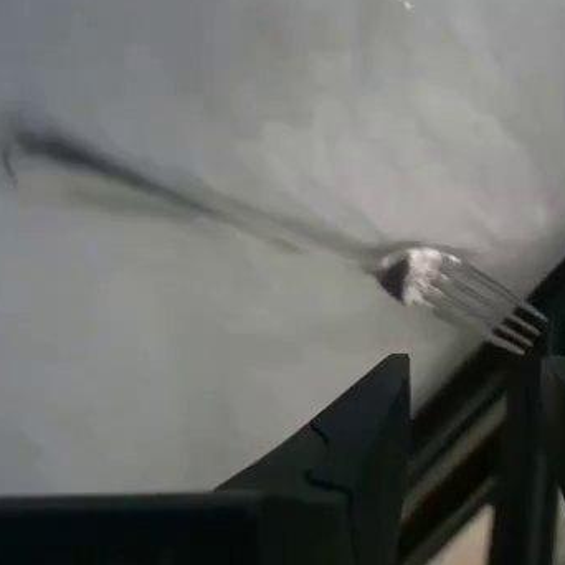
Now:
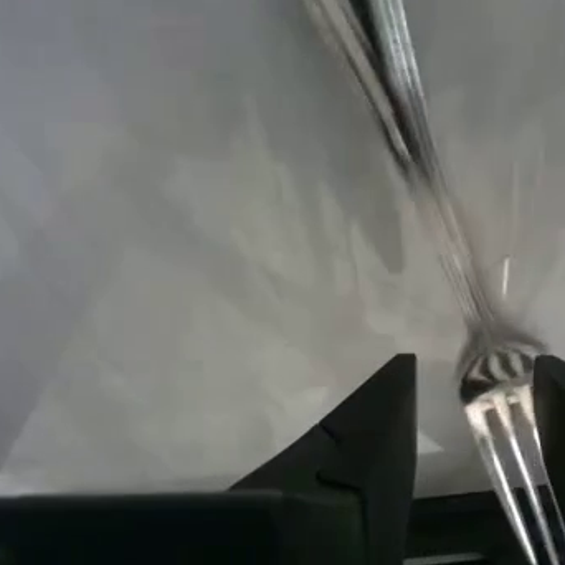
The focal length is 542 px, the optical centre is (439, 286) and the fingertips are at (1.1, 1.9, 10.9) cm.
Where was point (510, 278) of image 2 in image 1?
[347, 224]
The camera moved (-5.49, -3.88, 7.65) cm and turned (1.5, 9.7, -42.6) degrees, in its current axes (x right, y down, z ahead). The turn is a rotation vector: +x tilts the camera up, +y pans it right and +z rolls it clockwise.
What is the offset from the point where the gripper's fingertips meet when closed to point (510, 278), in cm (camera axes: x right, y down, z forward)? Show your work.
Match in image 1: (347, 224)
Lens distortion: small
With the camera's turn undone = (347, 224) rotated by (-1.5, -9.7, 42.6) degrees = (323, 155)
Shift in x = 323 - 510 = -187 px
Pixels from centre = 323 - 439 = -116 px
Depth = (focal length * move right - pixels from centre * move ahead) / shift = (542 * (-5.49) - (-116) * 7.65) / (-187) = (-2975.58 - (-887.4)) / (-187) = -2088.18 / (-187) = 11.2 cm
Right of the camera = (x - centre x) * depth / focal length = (510 - 439) * 11.2 / 542 = 1.5 cm
Down from the camera = (y - centre y) * depth / focal length = (278 - 286) * 11.2 / 542 = -0.2 cm
From the fingertips = (right, down, depth) - fingertips = (1.5, -0.2, 11.2) - (1.1, 1.9, 10.9) = (0.4, -2.1, 0.3) cm
If I closed now, would that point be between the fingertips? no
